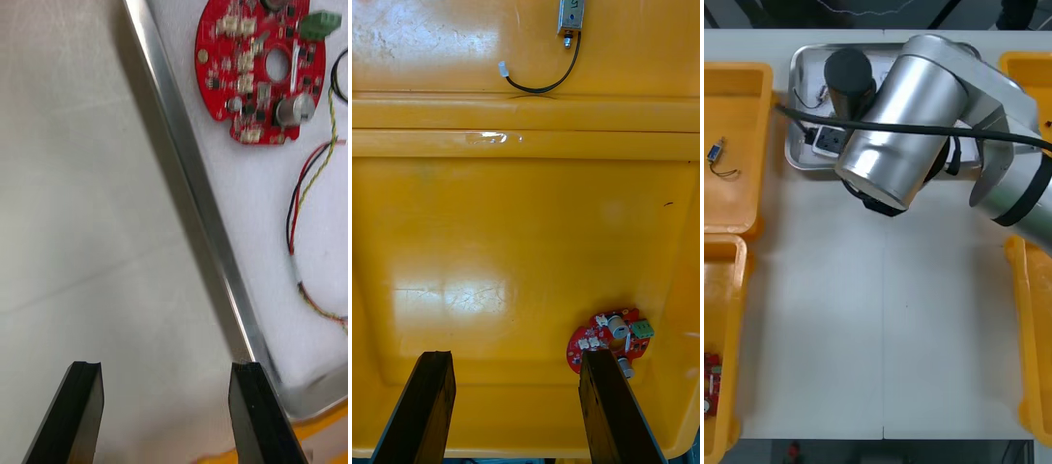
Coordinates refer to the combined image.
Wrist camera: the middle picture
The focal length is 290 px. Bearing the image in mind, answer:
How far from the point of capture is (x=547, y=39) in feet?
0.63

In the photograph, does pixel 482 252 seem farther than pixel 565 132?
Yes

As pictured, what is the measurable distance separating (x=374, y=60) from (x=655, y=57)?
19.8 centimetres

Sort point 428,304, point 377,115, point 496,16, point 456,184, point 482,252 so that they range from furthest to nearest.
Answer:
1. point 428,304
2. point 482,252
3. point 456,184
4. point 496,16
5. point 377,115

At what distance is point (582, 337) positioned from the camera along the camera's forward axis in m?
0.28

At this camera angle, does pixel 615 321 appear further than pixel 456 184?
Yes

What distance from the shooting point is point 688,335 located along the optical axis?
24.9cm

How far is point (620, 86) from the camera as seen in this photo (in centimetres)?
20.4

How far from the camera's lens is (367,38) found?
0.20m

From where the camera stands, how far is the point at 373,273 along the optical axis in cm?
26.9

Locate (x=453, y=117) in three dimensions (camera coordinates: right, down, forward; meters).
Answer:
(-0.035, -0.058, 0.153)

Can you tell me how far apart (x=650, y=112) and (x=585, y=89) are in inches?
2.73

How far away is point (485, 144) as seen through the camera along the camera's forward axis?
15.8 cm

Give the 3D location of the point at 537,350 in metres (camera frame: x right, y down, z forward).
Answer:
(0.020, 0.135, 0.306)

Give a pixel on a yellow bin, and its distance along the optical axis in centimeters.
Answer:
(496, 238), 25.3 centimeters

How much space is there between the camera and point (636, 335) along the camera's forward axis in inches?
11.04

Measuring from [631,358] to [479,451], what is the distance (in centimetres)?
18.0

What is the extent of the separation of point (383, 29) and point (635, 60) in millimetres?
176
